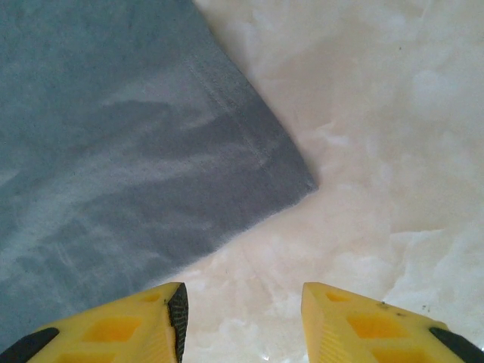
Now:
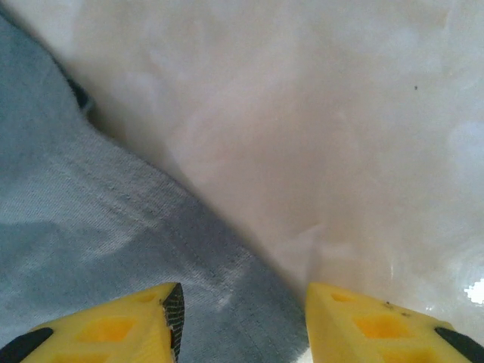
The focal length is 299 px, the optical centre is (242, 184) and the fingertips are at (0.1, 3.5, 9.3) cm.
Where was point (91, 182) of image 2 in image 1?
[203, 75]
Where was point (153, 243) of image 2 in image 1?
[228, 121]
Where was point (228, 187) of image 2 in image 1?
[281, 94]
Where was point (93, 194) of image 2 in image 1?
[202, 83]
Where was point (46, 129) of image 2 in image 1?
[188, 39]
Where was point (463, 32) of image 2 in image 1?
[431, 20]
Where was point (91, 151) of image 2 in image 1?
[210, 55]
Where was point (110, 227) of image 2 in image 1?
[204, 107]
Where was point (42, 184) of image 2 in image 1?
[174, 73]
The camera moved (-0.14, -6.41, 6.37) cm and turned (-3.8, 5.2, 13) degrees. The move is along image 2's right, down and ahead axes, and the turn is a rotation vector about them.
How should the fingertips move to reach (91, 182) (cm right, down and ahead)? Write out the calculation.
Match in image 1: (203, 75)
Lens distortion: small
Corrected for the turn = (203, 75) rotated by (3.8, -5.2, -13) degrees = (147, 65)
Parallax in y = 65 − 182 = -117 px
Pixels from centre = 65 − 184 = -119 px
Depth = (focal length × move down − pixels from centre × move ahead) / parallax = (299 × (-6.41) − (-119) × 6.37) / (-117) = (-1916.59 − (-758.03)) / (-117) = -1158.56 / (-117) = 9.9 cm
Right of the camera = (x − centre x) × depth / focal length = (91 − 242) × 9.9 / 299 = -5.0 cm
Down from the camera = (y − centre y) × depth / focal length = (182 − 184) × 9.9 / 299 = -0.1 cm
Offset = (right, down, depth) − fingertips = (-5.0, -0.1, 9.9) − (0.1, 3.5, 9.3) = (-5.1, -3.6, 0.6) cm
If I closed now, would that point be between the fingertips? no
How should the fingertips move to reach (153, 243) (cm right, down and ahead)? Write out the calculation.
Match in image 1: (228, 121)
Lens distortion: small
Corrected for the turn = (228, 121) rotated by (3.8, -5.2, -13) degrees = (184, 107)
Parallax in y = 107 − 243 = -136 px
Pixels from centre = 107 − 184 = -77 px
Depth = (focal length × move down − pixels from centre × move ahead) / parallax = (299 × (-6.41) − (-77) × 6.37) / (-136) = (-1916.59 − (-490.49)) / (-136) = -1426.1 / (-136) = 10.5 cm
Right of the camera = (x − centre x) × depth / focal length = (153 − 242) × 10.5 / 299 = -3.1 cm
Down from the camera = (y − centre y) × depth / focal length = (243 − 184) × 10.5 / 299 = 2.1 cm
Offset = (right, down, depth) − fingertips = (-3.1, 2.1, 10.5) − (0.1, 3.5, 9.3) = (-3.2, -1.4, 1.2) cm
If I closed now, would that point be between the fingertips? no
